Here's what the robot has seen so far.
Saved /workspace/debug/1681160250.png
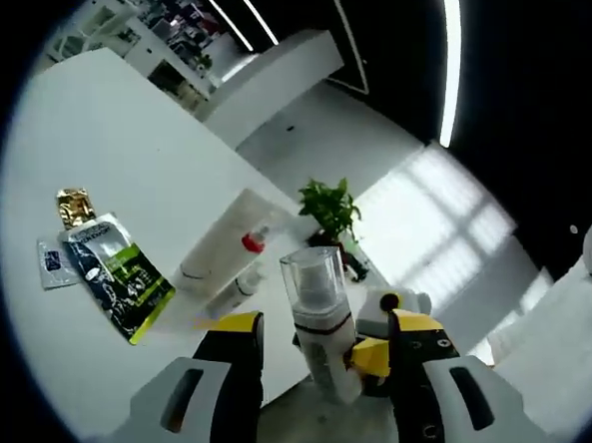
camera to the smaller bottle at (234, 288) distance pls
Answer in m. 0.272
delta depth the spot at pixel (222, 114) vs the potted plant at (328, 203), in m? 1.285
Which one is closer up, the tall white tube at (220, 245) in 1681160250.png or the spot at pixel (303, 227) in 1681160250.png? tall white tube at (220, 245) in 1681160250.png
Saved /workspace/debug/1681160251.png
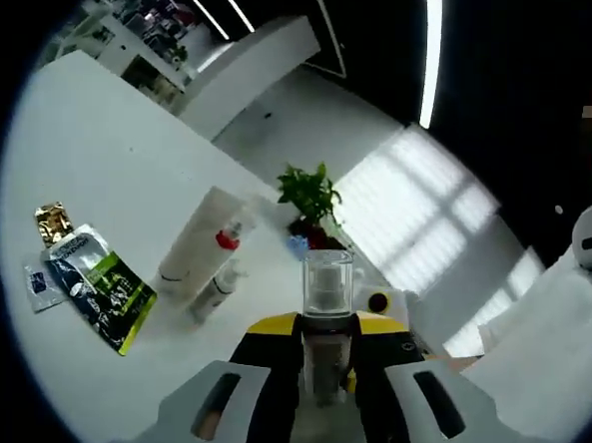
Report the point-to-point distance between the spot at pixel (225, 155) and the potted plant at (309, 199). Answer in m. 0.617
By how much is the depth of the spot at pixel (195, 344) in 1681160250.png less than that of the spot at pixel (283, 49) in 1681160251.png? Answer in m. 1.861
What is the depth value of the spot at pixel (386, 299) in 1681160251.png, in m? 0.215
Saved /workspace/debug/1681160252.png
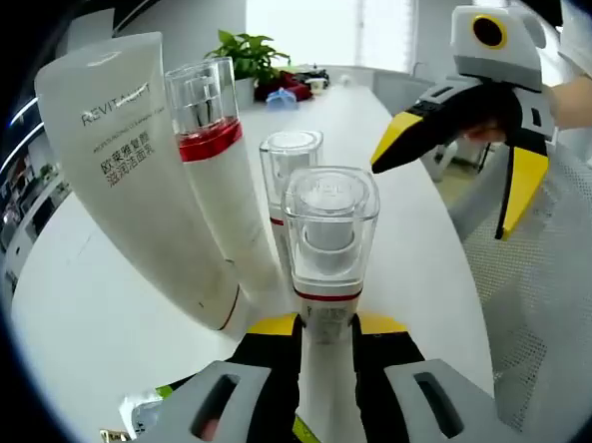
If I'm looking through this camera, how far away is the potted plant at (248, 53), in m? 0.637
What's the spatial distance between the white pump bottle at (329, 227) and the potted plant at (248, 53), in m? 0.918
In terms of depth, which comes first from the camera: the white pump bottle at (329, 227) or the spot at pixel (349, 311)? white pump bottle at (329, 227)
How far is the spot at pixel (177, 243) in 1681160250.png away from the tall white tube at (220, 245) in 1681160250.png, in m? 0.137
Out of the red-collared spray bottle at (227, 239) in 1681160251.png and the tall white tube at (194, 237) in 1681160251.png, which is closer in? tall white tube
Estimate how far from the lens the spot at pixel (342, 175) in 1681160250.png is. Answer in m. 2.653
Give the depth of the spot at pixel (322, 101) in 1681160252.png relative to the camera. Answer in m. 0.755
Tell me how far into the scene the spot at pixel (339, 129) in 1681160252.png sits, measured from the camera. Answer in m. 0.461
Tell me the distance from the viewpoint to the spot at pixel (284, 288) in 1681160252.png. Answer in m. 0.171
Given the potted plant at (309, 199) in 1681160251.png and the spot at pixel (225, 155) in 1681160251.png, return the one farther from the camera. spot at pixel (225, 155) in 1681160251.png
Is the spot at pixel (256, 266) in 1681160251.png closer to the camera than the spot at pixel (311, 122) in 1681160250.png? Yep
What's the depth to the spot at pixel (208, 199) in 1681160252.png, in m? 0.102
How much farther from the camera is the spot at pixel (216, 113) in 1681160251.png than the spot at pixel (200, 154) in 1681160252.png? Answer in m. 2.363
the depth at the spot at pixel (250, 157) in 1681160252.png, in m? 0.368
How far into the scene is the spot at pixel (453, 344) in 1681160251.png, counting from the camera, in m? 1.551
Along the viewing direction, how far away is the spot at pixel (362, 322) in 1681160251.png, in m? 0.089
